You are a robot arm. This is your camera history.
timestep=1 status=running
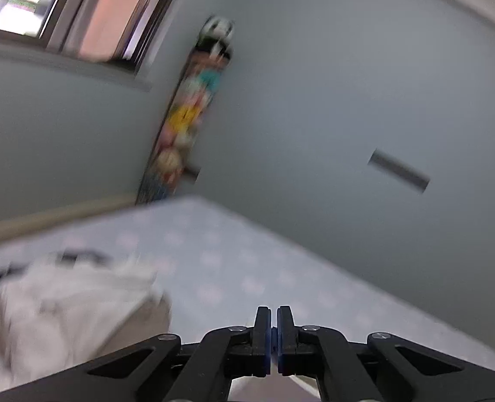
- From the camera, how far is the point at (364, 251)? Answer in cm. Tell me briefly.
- Roughly 214 cm.
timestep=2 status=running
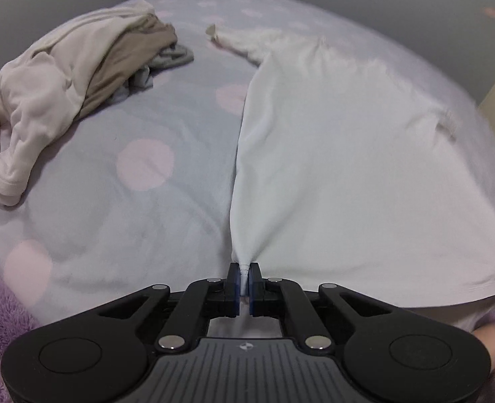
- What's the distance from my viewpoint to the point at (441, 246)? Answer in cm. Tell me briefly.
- I'd estimate 28 cm.
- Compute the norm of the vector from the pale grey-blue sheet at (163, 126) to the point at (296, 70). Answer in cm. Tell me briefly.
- About 28 cm, straight-line.
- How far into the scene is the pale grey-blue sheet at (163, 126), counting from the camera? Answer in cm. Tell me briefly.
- The pale grey-blue sheet at (163, 126) sits about 30 cm away.
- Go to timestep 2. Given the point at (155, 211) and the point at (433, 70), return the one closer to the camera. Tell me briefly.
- That's the point at (155, 211).
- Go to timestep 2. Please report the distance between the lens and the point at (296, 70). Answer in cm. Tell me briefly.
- Roughly 42 cm.
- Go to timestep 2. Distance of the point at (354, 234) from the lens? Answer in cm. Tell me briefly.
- Approximately 26 cm.
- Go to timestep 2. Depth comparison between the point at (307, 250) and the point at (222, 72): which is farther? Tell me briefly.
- The point at (222, 72), it's more distant.
